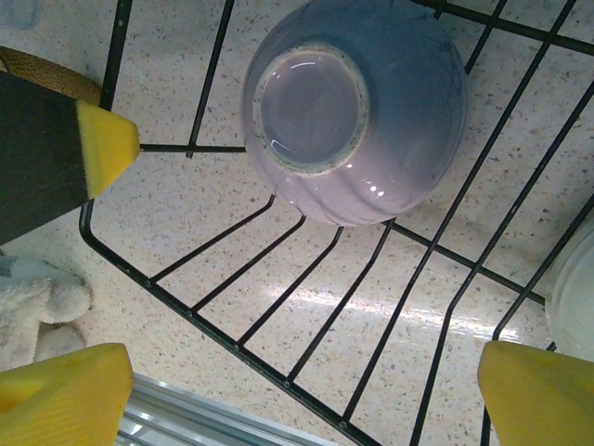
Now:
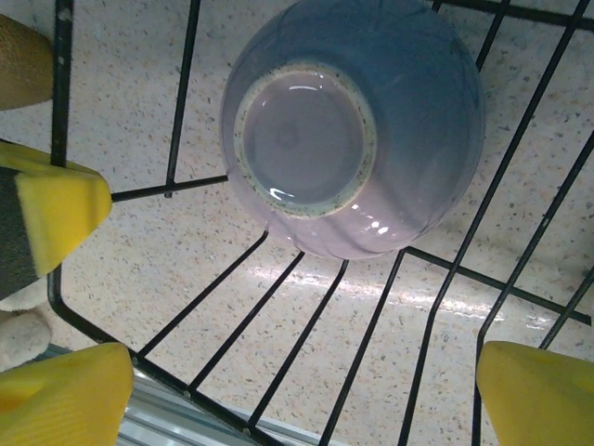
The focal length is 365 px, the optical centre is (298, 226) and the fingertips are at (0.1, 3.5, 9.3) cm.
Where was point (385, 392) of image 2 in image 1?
[396, 400]
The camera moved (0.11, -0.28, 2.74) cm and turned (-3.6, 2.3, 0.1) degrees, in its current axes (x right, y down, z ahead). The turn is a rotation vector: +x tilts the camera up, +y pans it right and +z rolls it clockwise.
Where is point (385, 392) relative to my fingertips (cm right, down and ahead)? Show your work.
Same point in image 1: (396, 400)
Lens distortion: small
Without the rotation = (396, 400) rotated by (3.6, -2.3, -0.1) degrees = (378, 371)
Shift in y = 371 - 392 = -21 px
Pixels from centre = 371 - 226 = 145 px
Depth = (focal length * move down - pixels from centre * move ahead) / shift = (365 * (-0.28) - 145 * 2.74) / (-21) = (-102.2 - 397.3) / (-21) = -499.5 / (-21) = 23.8 cm
Right of the camera = (x - centre x) * depth / focal length = (385 - 298) * 23.8 / 365 = 5.7 cm
Down from the camera = (y - centre y) * depth / focal length = (392 - 226) * 23.8 / 365 = 10.8 cm
From the fingertips = (right, down, depth) - fingertips = (5.7, 10.8, 23.8) - (0.1, 3.5, 9.3) = (5.6, 7.3, 14.5) cm
Between the fingers? no
